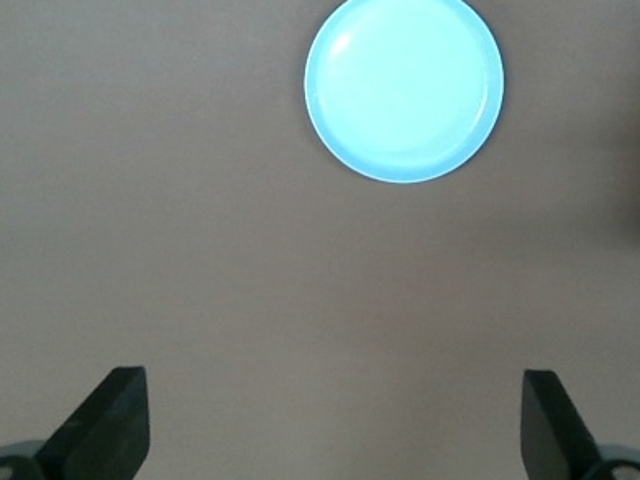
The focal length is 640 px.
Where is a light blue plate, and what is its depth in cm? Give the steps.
Pixel: (404, 79)
Edges: (306, 82), (502, 82)
Size in pixels = 502 − 306 = 196 px
Physical size ≈ 18.5 cm
Distance = focal length × physical size / size in pixels = 640 × 18.5 / 196 = 60.4 cm
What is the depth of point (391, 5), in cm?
59.3
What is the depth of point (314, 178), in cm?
63.2
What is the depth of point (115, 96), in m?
0.628
